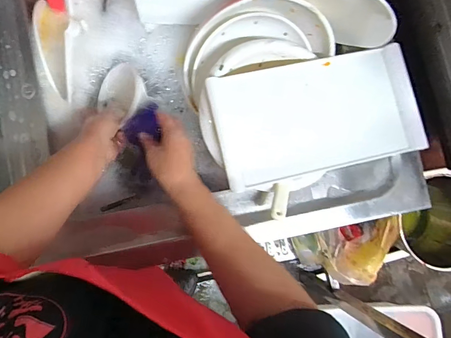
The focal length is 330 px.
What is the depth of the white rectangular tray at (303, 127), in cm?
52.3
